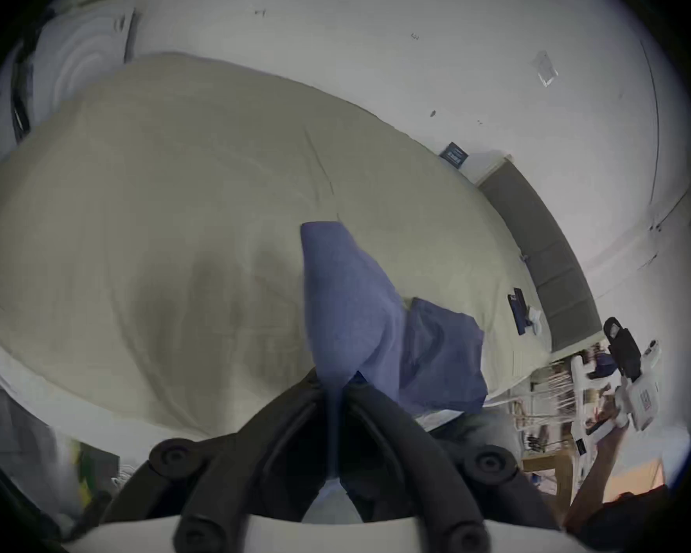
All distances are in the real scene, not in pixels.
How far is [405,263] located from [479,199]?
1014 mm

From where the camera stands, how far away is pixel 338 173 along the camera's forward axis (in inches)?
16.60

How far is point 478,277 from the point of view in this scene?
1.827 ft

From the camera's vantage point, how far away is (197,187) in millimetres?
246

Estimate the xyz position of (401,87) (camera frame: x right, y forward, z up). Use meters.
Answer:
(0.283, 0.797, 0.916)

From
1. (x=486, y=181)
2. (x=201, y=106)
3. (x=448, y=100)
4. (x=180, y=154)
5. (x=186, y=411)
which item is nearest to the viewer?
(x=186, y=411)

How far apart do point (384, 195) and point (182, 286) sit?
1.403 ft

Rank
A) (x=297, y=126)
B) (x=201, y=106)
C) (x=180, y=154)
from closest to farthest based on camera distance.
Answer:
(x=180, y=154), (x=201, y=106), (x=297, y=126)

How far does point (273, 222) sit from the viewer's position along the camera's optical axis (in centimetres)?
28.6

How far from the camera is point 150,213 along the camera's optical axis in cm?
19.7

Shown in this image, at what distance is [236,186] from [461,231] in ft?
2.063

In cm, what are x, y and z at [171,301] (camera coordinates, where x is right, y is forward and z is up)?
(-17.6, 17.9, -2.6)

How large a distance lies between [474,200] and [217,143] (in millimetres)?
1113

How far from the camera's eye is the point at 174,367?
156 mm

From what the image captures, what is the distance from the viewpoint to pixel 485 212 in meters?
0.982

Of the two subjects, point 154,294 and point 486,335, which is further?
point 486,335

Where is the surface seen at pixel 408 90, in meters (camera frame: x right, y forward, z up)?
(0.321, 0.811, 0.912)

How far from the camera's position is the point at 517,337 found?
573mm

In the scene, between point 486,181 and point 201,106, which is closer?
point 201,106

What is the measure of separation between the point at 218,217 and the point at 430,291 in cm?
36.9

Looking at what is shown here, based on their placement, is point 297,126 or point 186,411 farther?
point 297,126

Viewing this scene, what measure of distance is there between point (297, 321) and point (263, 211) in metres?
0.159

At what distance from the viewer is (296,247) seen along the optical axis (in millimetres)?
288
